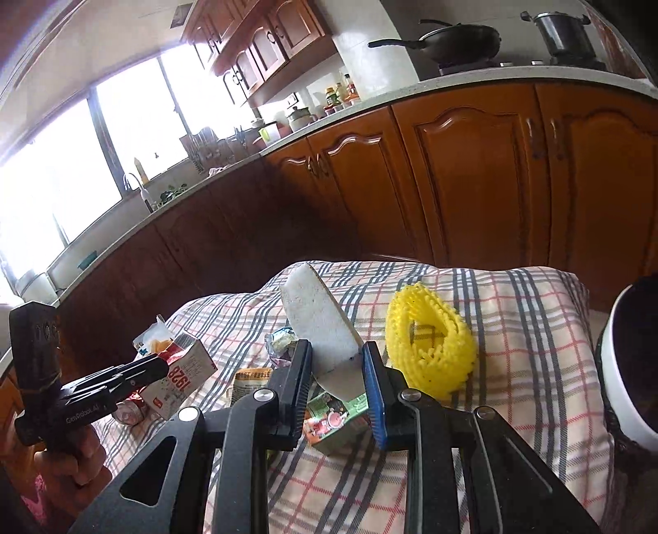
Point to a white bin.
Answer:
[621, 390]

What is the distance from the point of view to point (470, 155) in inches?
22.50

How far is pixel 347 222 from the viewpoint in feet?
3.763

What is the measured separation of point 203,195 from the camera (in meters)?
1.137

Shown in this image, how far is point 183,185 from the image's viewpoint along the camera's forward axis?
124.1 centimetres

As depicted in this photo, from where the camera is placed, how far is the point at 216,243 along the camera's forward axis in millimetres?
1229

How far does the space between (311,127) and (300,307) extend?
100.6 centimetres

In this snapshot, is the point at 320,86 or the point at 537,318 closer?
the point at 537,318

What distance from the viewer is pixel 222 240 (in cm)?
124.7

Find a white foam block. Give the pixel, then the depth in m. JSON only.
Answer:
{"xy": [321, 328], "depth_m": 0.120}

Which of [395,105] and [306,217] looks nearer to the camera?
[395,105]

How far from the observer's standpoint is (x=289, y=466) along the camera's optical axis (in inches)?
7.33

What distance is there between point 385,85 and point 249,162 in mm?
833

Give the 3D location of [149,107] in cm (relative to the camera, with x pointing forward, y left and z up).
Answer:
(118.6, 140.2, 132.4)

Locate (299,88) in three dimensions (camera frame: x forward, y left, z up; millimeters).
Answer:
(1373, 233, 1334)

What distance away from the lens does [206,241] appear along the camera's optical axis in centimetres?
119.1

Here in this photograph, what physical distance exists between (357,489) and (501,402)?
0.451ft

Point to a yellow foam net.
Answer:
(428, 345)

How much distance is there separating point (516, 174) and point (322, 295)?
68.8cm
